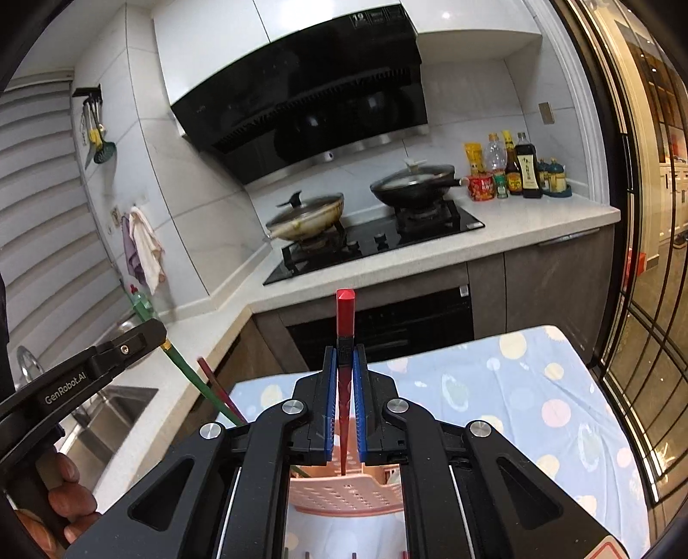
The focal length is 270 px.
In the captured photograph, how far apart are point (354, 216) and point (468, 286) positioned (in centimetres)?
68.3

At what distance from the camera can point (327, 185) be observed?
3.875 ft

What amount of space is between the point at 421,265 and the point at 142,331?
2.162 feet

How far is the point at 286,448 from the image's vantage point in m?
0.061

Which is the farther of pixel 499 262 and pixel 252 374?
pixel 252 374

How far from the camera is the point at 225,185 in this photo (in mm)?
1037

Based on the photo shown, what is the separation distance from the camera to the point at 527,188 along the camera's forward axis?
813mm

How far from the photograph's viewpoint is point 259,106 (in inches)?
29.24

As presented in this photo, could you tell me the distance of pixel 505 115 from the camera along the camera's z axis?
898 mm

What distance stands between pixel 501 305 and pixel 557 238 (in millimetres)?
280

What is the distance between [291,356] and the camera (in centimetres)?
92.1

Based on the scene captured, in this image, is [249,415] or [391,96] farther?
[391,96]

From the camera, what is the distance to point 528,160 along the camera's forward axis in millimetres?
746

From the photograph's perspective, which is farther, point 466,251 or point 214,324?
point 214,324

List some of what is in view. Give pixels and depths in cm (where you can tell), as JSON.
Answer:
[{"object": "red chopstick", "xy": [345, 318]}, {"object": "blue dotted cloth", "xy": [538, 387], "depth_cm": 30.2}, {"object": "green chopstick", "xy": [189, 370]}]

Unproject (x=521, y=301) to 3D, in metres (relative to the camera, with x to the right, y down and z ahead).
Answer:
(0.560, 0.040, 0.718)

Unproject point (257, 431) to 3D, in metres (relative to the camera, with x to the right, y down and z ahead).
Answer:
(-0.024, 0.039, 0.062)

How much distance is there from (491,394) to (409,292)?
44.0cm
